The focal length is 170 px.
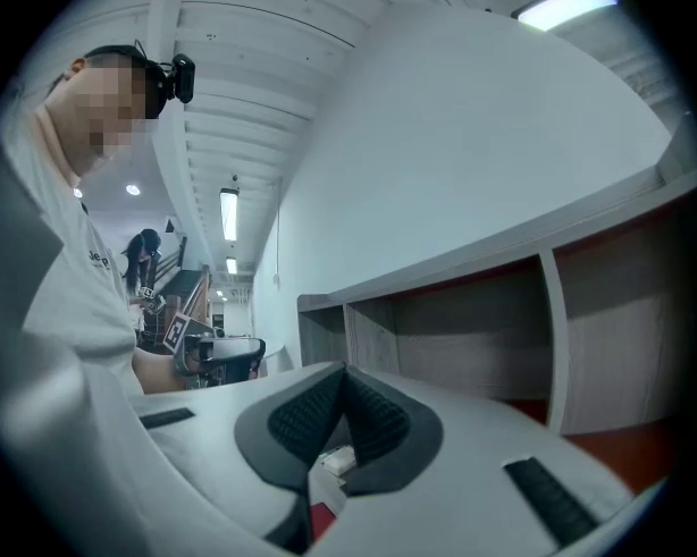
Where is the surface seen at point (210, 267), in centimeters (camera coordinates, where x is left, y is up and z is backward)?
(320.0, 24.6, -333.8)

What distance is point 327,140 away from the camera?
29.91 inches

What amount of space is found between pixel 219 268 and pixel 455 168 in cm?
469.0

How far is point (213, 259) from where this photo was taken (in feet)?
11.023

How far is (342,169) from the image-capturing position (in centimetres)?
62.2

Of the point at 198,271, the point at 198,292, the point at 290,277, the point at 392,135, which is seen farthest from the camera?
the point at 198,271

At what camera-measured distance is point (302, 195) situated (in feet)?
3.320

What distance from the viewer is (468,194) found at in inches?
9.82

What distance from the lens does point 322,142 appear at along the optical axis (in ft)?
2.646

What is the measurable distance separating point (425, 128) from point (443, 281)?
387mm

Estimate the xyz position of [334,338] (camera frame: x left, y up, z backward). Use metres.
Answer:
(0.052, -0.221, -0.609)

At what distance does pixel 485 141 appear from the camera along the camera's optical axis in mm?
204

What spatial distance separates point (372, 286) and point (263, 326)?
2.321 m

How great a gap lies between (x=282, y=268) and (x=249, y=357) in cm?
123.3

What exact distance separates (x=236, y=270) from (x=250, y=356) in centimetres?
421.7

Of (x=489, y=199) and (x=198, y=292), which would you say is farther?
(x=198, y=292)

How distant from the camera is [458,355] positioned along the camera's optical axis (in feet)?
0.851

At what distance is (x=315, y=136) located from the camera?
3.038ft

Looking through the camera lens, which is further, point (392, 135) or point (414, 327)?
point (392, 135)

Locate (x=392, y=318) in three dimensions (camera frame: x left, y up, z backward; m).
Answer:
(-0.101, -0.092, -0.385)

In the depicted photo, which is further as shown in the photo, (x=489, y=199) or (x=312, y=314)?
(x=312, y=314)

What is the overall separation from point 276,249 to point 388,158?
4.759ft

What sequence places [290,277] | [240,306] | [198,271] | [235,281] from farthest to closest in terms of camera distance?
[240,306] > [235,281] > [198,271] > [290,277]
